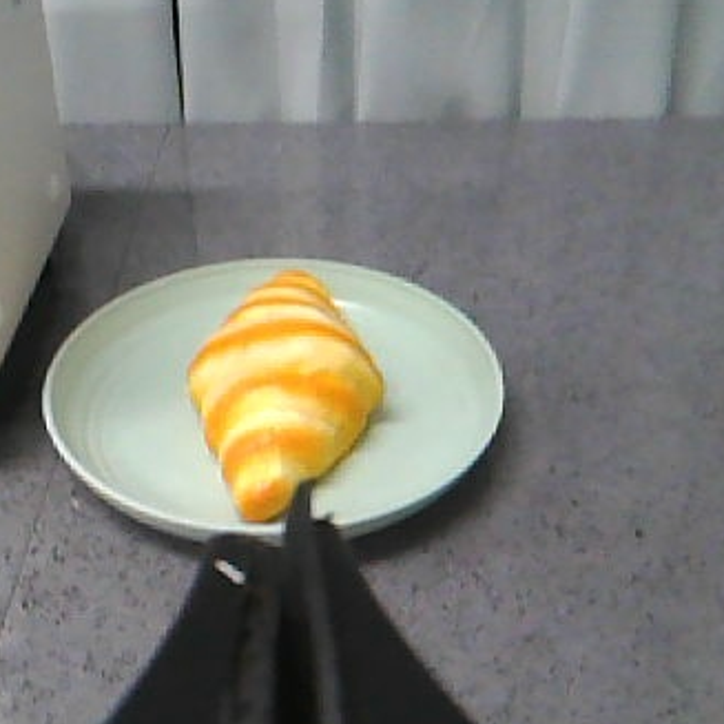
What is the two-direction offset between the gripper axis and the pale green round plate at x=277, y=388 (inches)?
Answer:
0.1 inches to the right / 4.3 inches down.
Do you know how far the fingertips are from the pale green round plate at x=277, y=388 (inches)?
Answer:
Approx. 12.6 inches.
